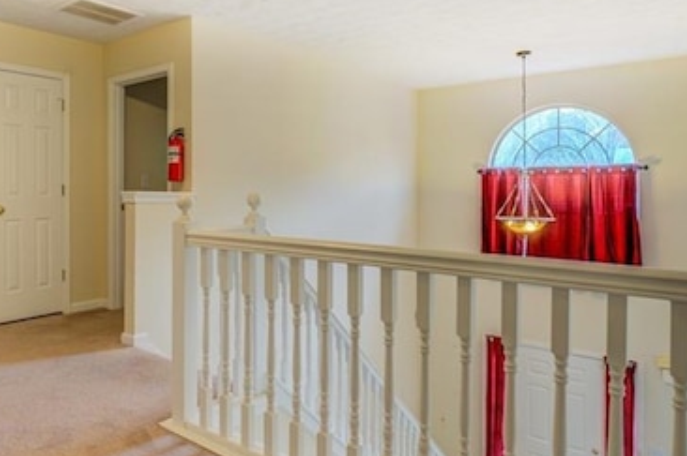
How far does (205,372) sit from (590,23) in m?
3.79

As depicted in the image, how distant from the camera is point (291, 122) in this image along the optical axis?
4897 millimetres

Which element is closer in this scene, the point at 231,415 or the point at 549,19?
the point at 231,415

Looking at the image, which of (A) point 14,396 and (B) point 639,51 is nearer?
(A) point 14,396

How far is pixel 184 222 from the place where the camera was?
2310mm

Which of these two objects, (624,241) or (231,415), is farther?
(624,241)

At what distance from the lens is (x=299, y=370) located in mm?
2064

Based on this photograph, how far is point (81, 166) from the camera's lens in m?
4.52

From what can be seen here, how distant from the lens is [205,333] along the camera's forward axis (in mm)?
2286

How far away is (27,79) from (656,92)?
17.7 feet

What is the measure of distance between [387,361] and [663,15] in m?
3.79

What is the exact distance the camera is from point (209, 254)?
2.27m

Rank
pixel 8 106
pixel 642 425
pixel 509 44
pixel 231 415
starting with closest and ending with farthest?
pixel 231 415 < pixel 8 106 < pixel 509 44 < pixel 642 425

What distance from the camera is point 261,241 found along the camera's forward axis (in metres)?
2.05

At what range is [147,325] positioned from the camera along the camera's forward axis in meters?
3.69

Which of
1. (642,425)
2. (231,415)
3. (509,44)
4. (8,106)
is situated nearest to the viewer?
(231,415)

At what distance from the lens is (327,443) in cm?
195

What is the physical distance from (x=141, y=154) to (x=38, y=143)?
1.03 meters

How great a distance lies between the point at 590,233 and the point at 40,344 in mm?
4950

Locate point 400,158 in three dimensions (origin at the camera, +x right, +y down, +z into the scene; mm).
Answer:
(572, -751, 6545)

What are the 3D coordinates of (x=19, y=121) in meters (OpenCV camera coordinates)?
(-2.44, -0.81, 4.05)

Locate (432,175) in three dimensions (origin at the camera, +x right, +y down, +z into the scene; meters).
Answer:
(0.95, -0.59, 6.84)

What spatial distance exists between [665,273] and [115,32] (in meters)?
4.11
